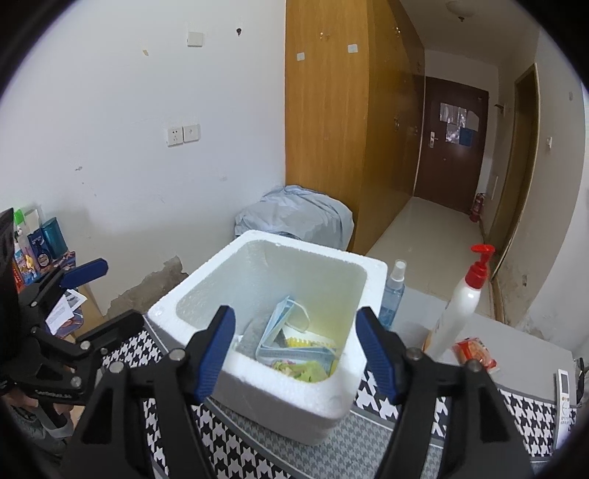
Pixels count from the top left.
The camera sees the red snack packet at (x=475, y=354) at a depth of 9.7 in.
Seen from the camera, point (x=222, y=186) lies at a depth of 46.8 in.
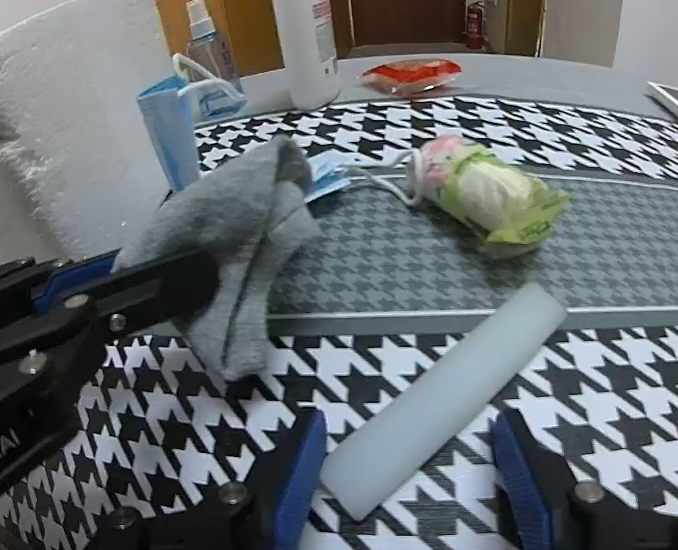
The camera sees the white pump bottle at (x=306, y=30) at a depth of 10.8 in.
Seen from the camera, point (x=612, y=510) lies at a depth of 2.2 in.
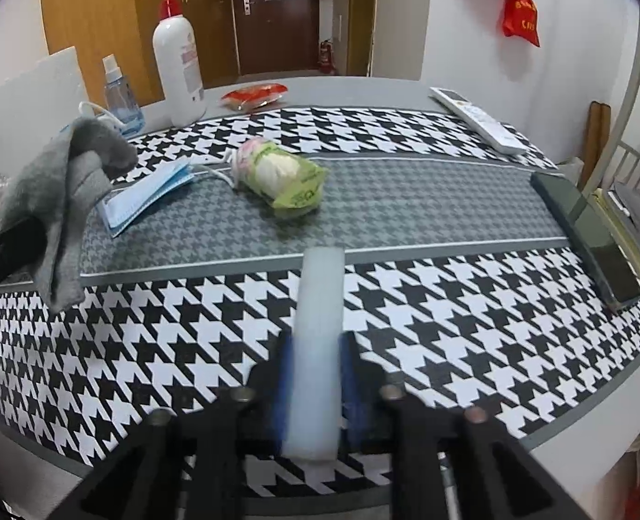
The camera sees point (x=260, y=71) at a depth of 119.2 in.
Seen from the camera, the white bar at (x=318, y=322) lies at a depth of 4.9 in.
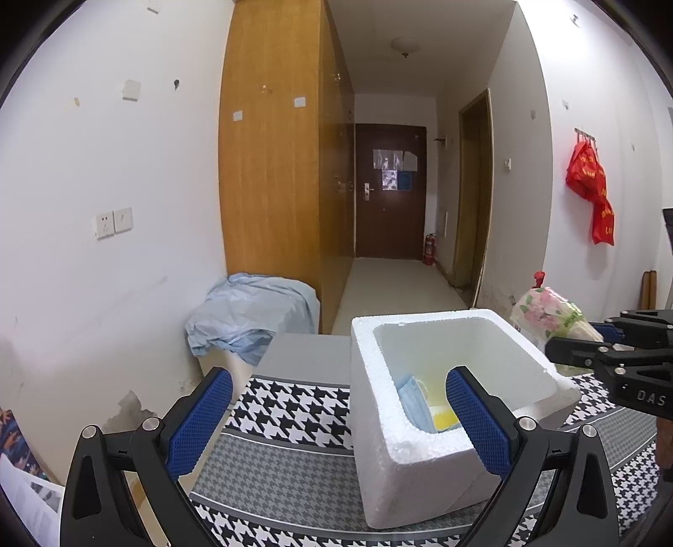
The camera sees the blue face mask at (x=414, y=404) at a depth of 10.3 in.
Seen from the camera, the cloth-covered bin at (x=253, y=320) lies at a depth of 42.7 in.
